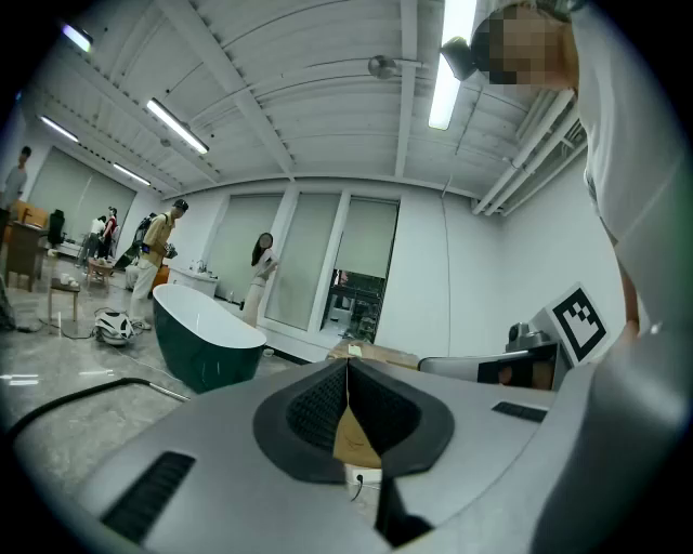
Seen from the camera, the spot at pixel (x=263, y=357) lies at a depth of 190.1 cm.
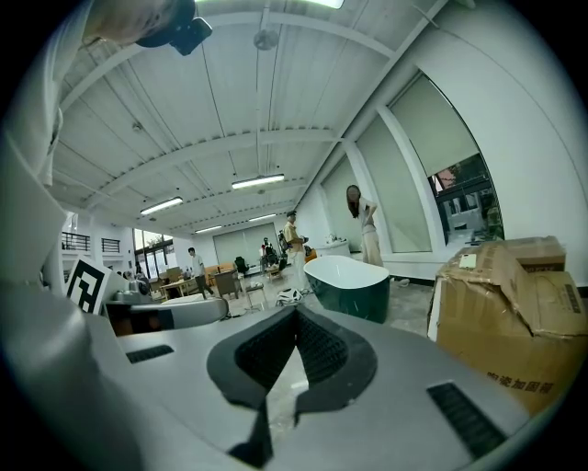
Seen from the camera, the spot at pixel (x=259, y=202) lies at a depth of 499.3 cm.
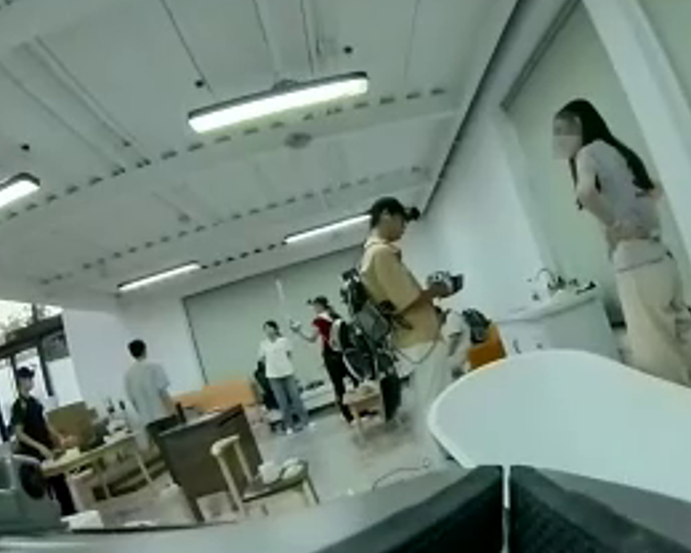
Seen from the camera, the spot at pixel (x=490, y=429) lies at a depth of 137.3 cm.
